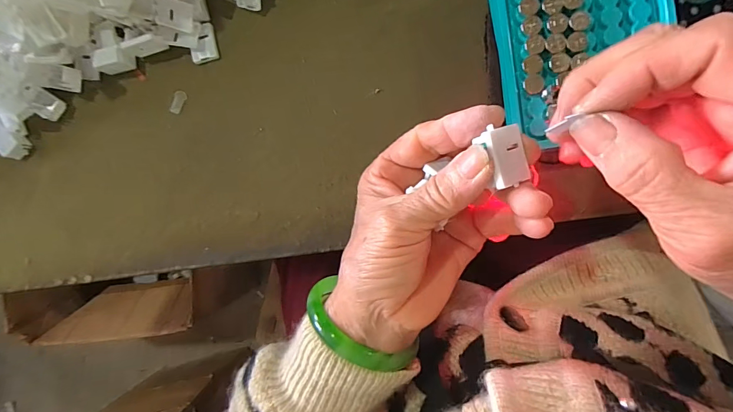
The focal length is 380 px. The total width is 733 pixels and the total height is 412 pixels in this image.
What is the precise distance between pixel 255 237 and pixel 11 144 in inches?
8.13

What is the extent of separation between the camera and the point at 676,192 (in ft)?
0.420

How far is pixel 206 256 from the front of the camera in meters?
0.292

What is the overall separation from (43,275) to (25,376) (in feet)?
3.729

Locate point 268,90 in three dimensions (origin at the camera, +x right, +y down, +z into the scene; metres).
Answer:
(-0.073, -0.087, 0.286)

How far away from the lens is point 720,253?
124mm

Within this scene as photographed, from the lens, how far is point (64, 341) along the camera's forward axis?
0.762 metres

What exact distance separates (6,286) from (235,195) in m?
0.208

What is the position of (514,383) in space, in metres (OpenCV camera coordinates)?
(0.074, 0.089, 0.191)

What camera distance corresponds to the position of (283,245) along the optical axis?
0.933ft

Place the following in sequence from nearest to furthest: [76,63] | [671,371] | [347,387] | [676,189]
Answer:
[676,189], [347,387], [671,371], [76,63]

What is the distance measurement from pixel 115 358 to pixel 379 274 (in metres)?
1.299

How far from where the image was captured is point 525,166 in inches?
6.98

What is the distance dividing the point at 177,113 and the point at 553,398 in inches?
12.06

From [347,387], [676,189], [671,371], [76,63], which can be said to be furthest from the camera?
[76,63]

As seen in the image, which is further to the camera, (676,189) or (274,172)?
(274,172)

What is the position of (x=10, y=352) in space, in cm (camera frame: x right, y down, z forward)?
(-99.3, 40.8, 106.8)

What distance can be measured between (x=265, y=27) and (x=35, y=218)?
0.812 ft

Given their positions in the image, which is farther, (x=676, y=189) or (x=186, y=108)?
(x=186, y=108)

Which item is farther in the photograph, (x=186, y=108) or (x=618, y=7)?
(x=186, y=108)

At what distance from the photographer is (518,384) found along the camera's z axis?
19.1 centimetres

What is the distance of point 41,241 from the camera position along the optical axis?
12.47 inches

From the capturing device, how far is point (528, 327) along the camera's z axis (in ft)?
0.888
